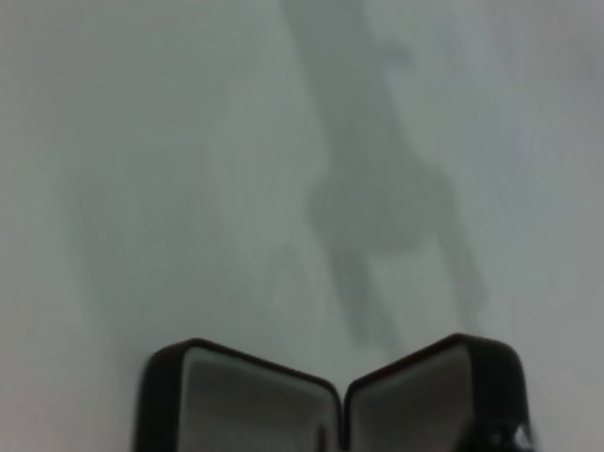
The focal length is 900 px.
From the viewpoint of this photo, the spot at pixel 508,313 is 38 centimeters away.
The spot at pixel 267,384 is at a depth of 24 centimeters.
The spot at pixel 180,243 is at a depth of 24 centimeters.
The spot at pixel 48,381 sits 19 centimeters from the camera.
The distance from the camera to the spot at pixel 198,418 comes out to 22 centimeters.
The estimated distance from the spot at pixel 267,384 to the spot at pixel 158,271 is 4 centimeters.
